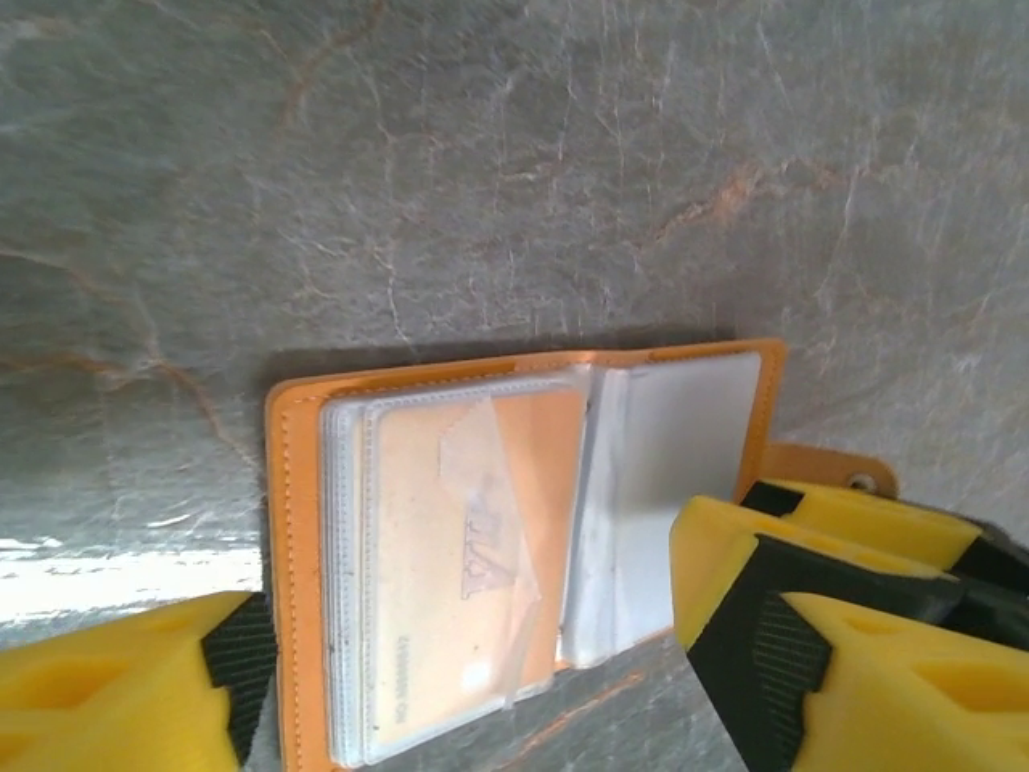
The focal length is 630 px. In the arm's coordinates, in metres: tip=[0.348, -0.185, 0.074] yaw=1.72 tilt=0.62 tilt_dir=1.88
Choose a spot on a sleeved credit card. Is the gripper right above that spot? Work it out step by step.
Sleeved credit card: at (467, 547)
Where the gripper would land: (376, 484)
Offset right in the picture ≈ 0.021 m
Offset up in the picture ≈ -0.024 m
Picture right, in the arm's axes = (cos(yaw), sin(yaw)) = (cos(1.72), sin(1.72)) = (-0.149, 0.989)
Picture up, in the arm's axes = (-sin(yaw), cos(yaw)) = (-0.989, -0.149)
Move = offset right · picture right + offset up · picture up = 0.021 · (-0.149, 0.989) + (-0.024) · (-0.989, -0.149) = (0.021, 0.024) m
Goal = tip + move = (0.348, -0.185) + (0.021, 0.024) = (0.369, -0.161) m
Length of the move = √(0.021² + 0.024²) = 0.032 m
Lined up (within 0.02 m)? 0.032 ≥ 0.02, so no
